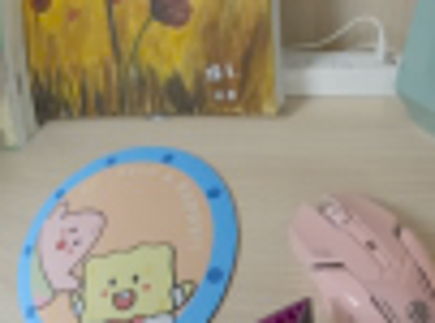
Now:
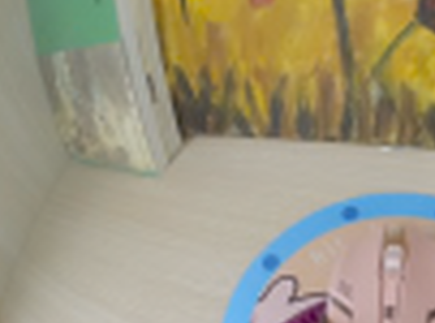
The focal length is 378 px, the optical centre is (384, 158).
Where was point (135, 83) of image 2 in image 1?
[8, 79]
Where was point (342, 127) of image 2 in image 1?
[119, 103]
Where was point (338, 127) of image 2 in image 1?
[116, 103]
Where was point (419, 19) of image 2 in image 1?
[152, 15]
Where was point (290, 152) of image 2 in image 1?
[93, 127]
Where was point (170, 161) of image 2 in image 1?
[28, 138]
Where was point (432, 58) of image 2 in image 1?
[162, 42]
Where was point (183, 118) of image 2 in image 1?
[38, 107]
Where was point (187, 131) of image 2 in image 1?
[42, 118]
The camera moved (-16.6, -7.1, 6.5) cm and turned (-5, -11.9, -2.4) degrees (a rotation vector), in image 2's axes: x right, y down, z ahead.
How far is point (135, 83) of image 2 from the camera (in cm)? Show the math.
Match in image 1: (8, 79)
Lens distortion: too large to triangulate
Depth by eye ≈ 25.4 cm
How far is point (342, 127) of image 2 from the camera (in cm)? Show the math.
Match in image 1: (119, 103)
Lens distortion: too large to triangulate
Depth by eye ≈ 29.0 cm
